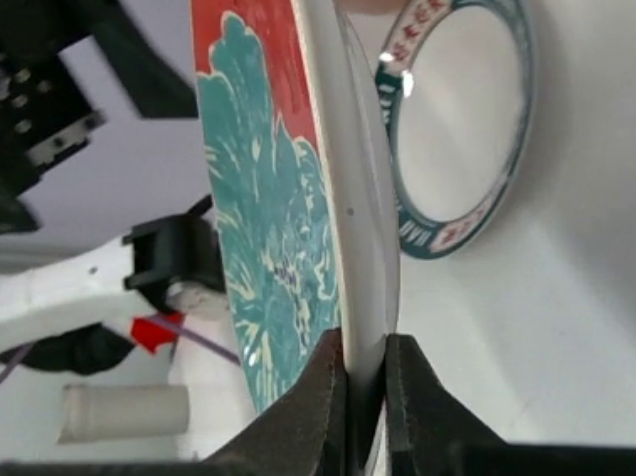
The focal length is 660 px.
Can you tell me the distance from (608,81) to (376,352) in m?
0.273

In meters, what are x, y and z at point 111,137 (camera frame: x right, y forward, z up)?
(-0.259, 0.857, 0.127)

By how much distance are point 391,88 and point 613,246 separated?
0.246m

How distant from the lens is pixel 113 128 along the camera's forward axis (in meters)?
0.851

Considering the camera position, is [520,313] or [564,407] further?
[520,313]

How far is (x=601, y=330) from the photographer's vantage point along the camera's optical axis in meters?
0.326

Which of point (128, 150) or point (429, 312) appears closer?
point (429, 312)

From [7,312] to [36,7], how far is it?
1.112ft

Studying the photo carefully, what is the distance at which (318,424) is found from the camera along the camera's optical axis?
0.090 metres

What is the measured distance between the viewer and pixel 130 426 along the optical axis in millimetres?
1022

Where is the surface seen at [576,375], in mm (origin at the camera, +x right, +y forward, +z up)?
(137, 340, -73)

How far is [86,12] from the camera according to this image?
0.347m

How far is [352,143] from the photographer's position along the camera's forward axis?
11.9cm

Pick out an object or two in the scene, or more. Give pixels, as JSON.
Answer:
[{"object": "plate", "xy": [266, 169]}]

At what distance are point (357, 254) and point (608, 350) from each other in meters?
0.250

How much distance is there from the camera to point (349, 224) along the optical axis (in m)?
0.119

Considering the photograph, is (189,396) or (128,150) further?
(189,396)

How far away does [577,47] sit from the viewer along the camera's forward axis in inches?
13.97
